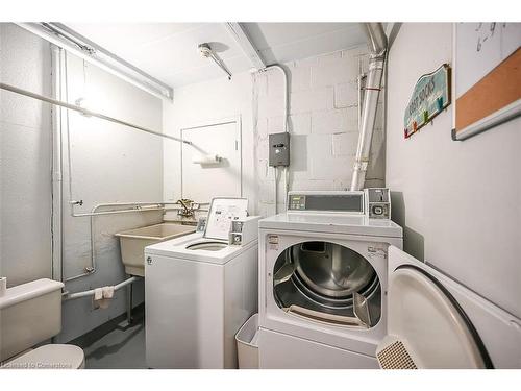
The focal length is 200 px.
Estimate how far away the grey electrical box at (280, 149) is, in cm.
176.6
